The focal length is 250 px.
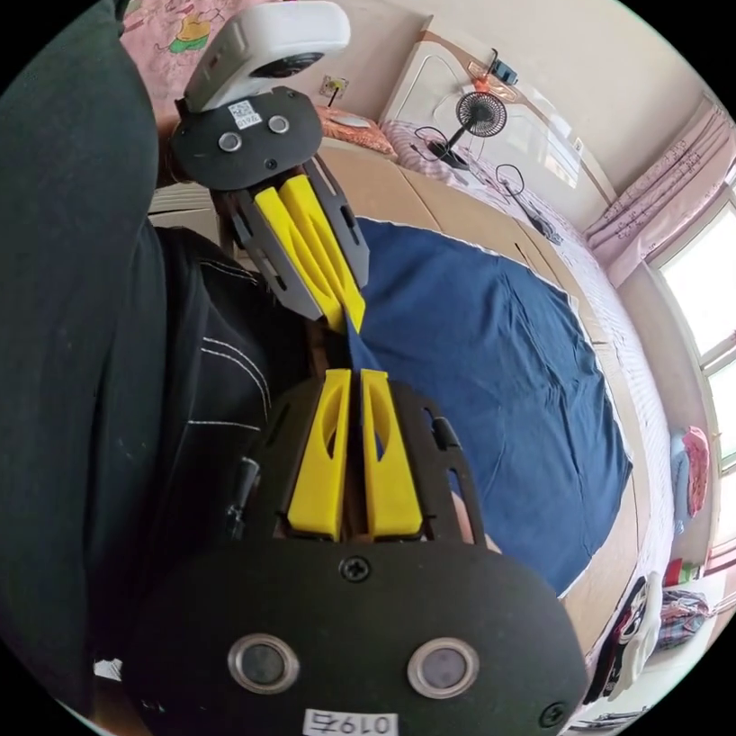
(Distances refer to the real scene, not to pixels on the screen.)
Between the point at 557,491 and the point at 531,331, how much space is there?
335 mm

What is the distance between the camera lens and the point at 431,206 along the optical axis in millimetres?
587

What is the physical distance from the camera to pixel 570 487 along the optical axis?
357mm

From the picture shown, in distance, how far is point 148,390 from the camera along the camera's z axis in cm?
12.8

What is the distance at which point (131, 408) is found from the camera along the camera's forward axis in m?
0.110

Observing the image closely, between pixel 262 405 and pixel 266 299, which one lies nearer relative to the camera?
pixel 262 405

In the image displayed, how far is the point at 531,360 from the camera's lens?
0.442 metres

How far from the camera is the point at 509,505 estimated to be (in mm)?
294

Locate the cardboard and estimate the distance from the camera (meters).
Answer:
(427, 197), 0.612 meters

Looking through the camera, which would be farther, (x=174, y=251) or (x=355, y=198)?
(x=355, y=198)

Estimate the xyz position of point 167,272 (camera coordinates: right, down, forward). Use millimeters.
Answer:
(-169, -83, 165)

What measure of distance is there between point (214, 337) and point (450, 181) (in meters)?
1.042

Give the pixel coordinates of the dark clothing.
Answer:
(39, 368)

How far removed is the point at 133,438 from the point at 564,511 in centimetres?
58.2

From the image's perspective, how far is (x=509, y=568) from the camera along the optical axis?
42 mm

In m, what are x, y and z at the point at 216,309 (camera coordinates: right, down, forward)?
(-0.143, -0.057, 0.211)

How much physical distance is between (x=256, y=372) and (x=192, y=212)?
3.841 ft

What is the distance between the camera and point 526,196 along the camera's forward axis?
1390mm

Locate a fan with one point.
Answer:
(476, 115)

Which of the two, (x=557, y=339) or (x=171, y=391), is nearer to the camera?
(x=171, y=391)
